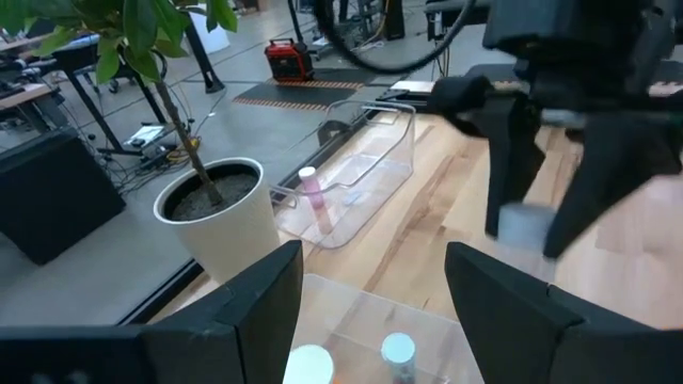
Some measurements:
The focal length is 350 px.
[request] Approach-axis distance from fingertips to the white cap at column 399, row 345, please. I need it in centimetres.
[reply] 12 cm
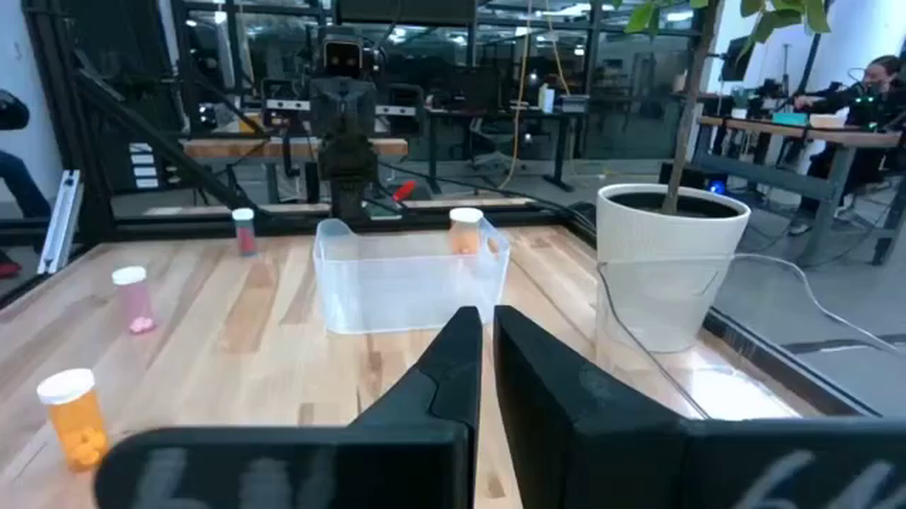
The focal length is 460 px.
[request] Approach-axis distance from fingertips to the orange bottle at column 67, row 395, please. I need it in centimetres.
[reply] 13 cm
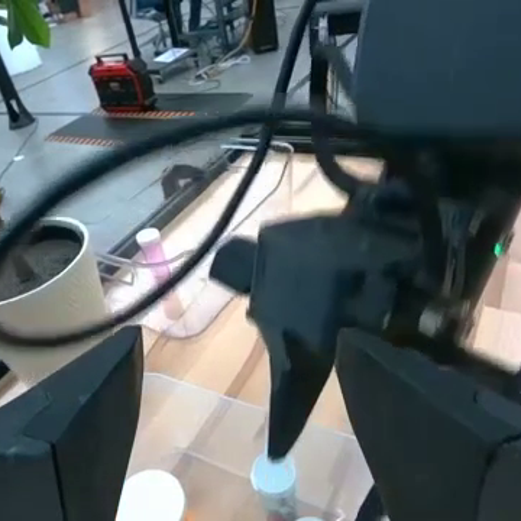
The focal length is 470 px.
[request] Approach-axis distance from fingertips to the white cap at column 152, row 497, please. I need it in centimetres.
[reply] 12 cm
